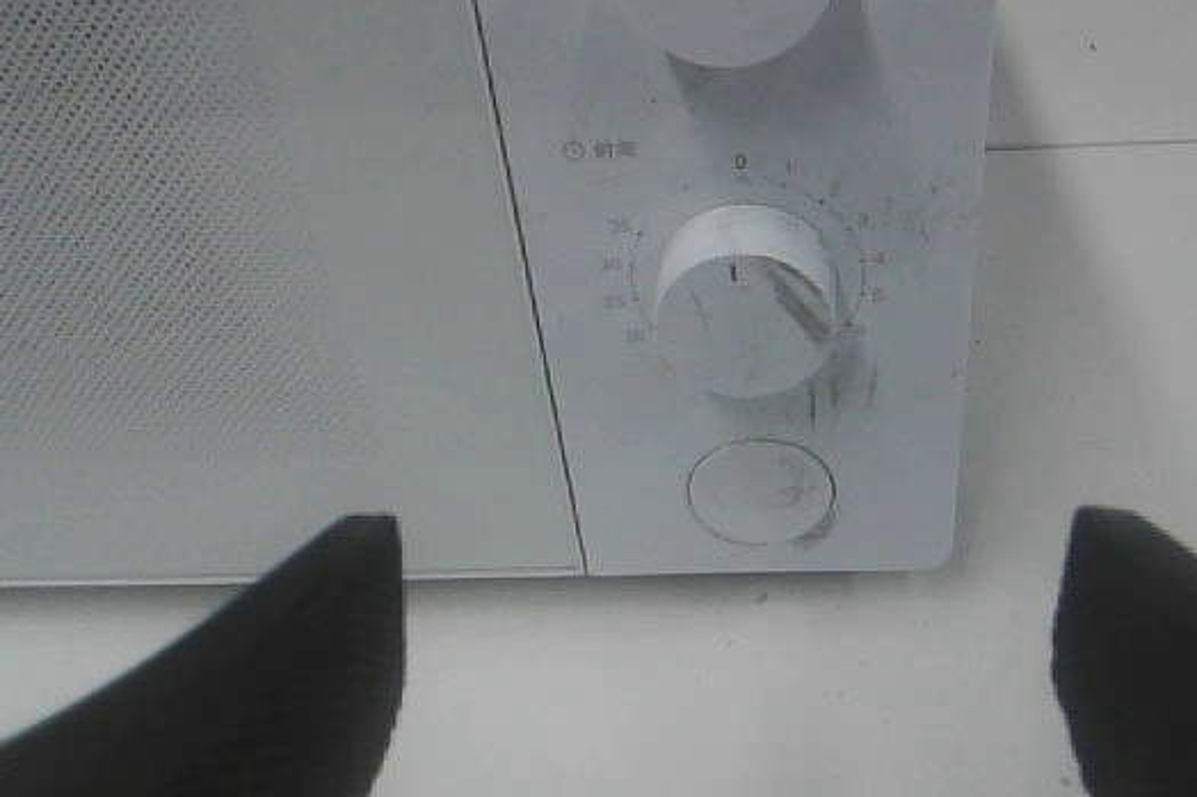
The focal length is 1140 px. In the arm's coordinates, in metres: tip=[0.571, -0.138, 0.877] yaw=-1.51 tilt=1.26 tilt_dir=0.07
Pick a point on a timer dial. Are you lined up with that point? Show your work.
Timer dial: pixel (745, 298)
Where the gripper would land if lowered straight down: below the image
Gap right in the image ≈ 0.004 m
Gap up in the image ≈ 0.098 m
Image right, in the arm's axes = (cos(yaw), sin(yaw)) = (cos(-1.51), sin(-1.51)) = (0.061, -0.998)
Image up, in the arm's axes = (-sin(yaw), cos(yaw)) = (0.998, 0.061)
Move = gap right × image right + gap up × image up = 0.004 × (0.061, -0.998) + 0.098 × (0.998, 0.061) = (0.098, 0.002) m
Goal = tip + move = (0.571, -0.138) + (0.098, 0.002) = (0.669, -0.136) m
Distance to move = √(0.098² + 0.002²) = 0.098 m
Lined up (within 0.02 m)? 0.098 ≥ 0.02, so no
